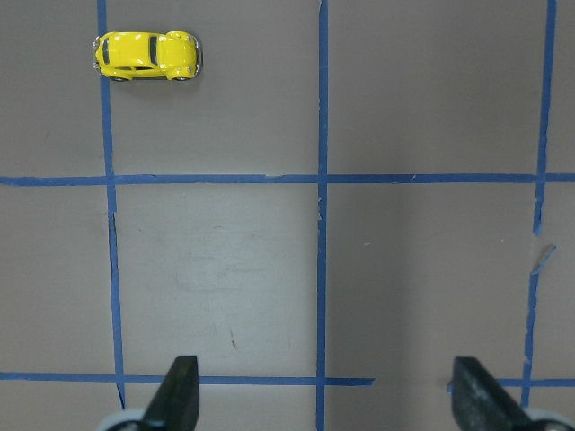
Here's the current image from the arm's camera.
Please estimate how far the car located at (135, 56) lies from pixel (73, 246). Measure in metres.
It's about 0.230 metres.
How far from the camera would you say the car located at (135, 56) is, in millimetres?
It's 427 millimetres away.
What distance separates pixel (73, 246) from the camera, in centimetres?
48.7 centimetres, roughly.
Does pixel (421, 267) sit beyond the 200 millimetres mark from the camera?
Yes
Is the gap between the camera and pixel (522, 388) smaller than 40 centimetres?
No
